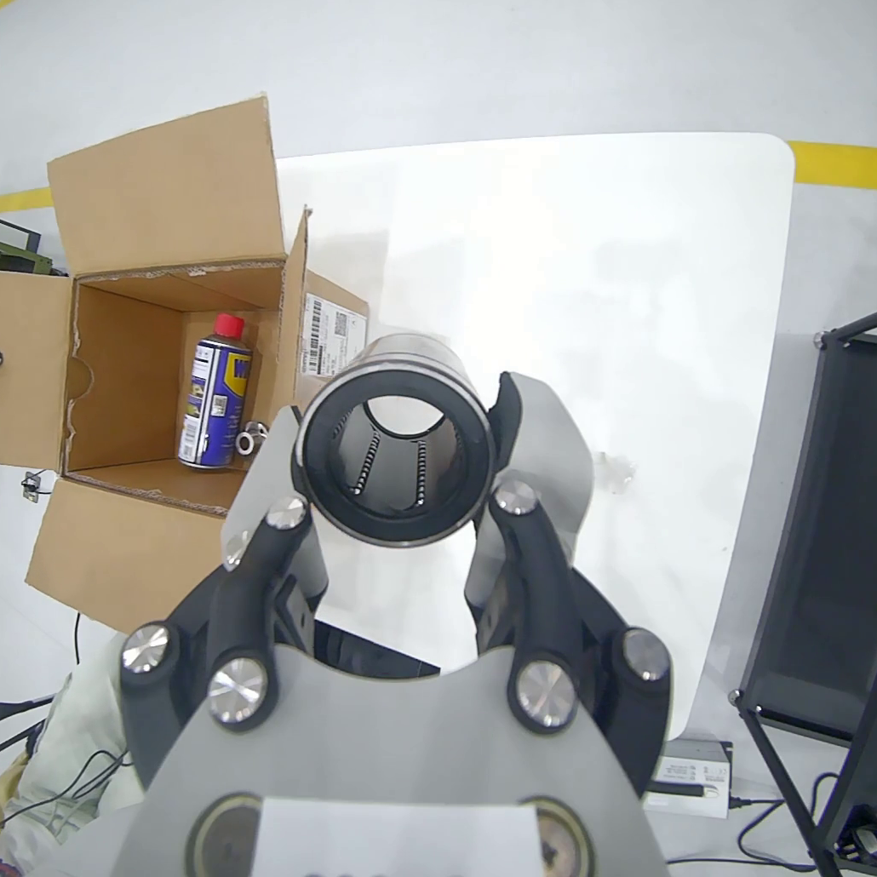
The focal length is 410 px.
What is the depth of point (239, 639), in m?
0.07
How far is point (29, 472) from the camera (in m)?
1.71
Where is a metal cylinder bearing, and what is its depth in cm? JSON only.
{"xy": [397, 454], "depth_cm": 14.7}
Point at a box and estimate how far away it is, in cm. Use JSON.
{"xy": [14, 378], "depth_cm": 46.4}
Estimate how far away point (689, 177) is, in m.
0.37
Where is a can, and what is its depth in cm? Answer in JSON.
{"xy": [214, 392], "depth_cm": 49.6}
